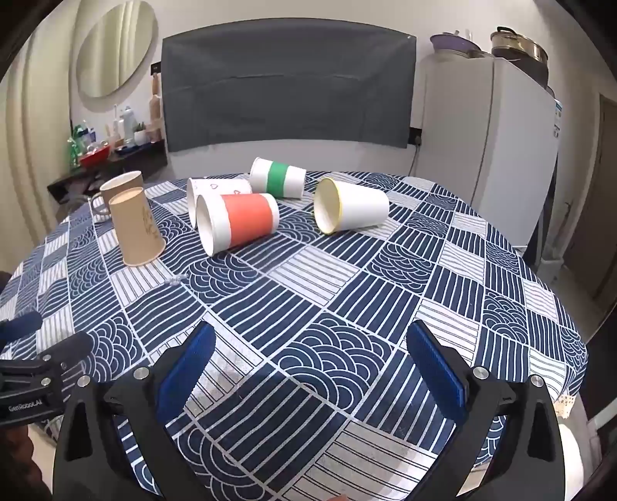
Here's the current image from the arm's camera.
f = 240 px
Which arrow key, right or left, moves a cursor on this image from the tan mug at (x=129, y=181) toward the orange-and-white paper cup at (x=230, y=221)?
[A] left
[B] right
Answer: B
If the image is cropped to the columns between its left edge and the orange-and-white paper cup at (x=230, y=221)'s center, is the tan mug's center inside the crop?
[A] yes
[B] no
Answer: A
